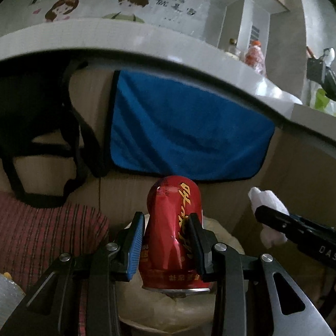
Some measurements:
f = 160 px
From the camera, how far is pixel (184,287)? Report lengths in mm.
approx. 79 millimeters
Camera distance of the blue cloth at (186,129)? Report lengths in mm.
approx. 257 millimeters
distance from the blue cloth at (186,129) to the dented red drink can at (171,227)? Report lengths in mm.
approx. 191 millimeters
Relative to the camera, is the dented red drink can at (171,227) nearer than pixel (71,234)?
yes
